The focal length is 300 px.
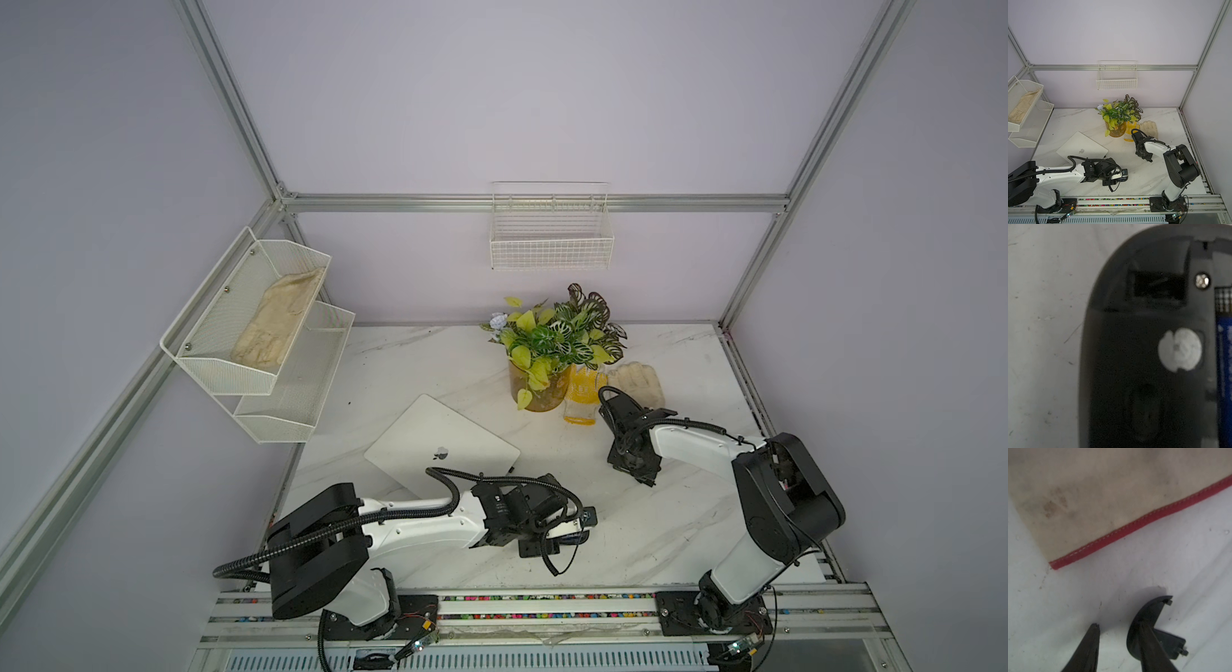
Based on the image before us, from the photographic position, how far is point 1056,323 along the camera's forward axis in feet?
0.515

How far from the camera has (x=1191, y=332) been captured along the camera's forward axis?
0.071m

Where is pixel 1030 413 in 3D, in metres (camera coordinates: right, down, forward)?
(-0.040, 0.034, 0.166)

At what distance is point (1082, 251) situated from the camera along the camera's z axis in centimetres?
14.9

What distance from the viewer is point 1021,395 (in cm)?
16.7

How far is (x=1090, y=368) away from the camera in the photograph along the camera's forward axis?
79 millimetres

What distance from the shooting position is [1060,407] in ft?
0.523

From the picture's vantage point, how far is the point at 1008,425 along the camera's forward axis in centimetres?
17.1

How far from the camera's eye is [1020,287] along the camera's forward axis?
6.41 inches

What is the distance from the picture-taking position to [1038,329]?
16.1 centimetres
